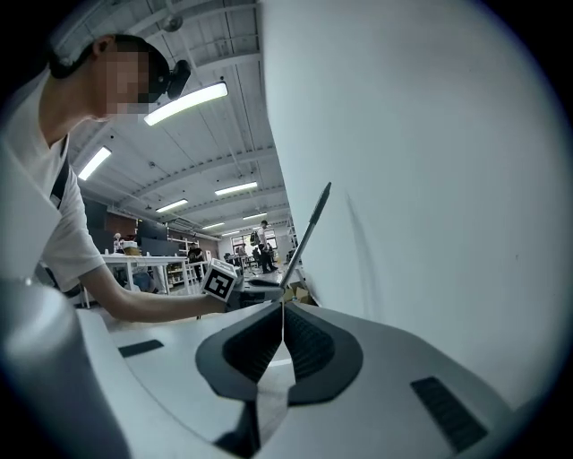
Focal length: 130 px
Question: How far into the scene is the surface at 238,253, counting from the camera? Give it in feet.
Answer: 17.9

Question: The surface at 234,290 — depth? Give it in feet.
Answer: 0.9

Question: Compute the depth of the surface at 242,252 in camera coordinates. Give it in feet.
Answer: 18.0

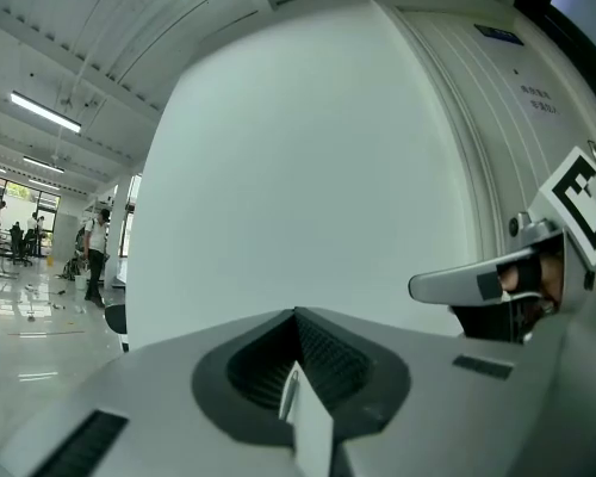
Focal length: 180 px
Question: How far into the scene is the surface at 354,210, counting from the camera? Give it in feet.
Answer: 1.4

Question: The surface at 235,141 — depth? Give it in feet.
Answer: 2.0

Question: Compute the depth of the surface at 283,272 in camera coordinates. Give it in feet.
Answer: 1.5

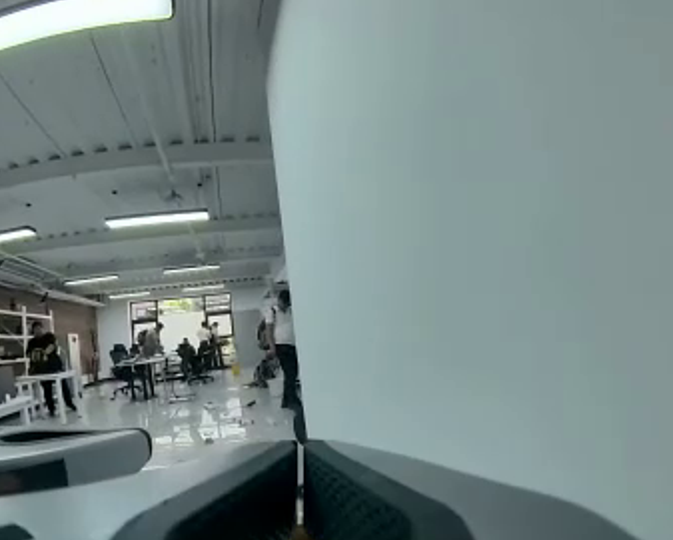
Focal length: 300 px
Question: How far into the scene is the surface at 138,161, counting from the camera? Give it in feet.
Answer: 8.5

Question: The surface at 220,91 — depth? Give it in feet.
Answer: 7.3

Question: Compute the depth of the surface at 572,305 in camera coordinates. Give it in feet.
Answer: 0.8

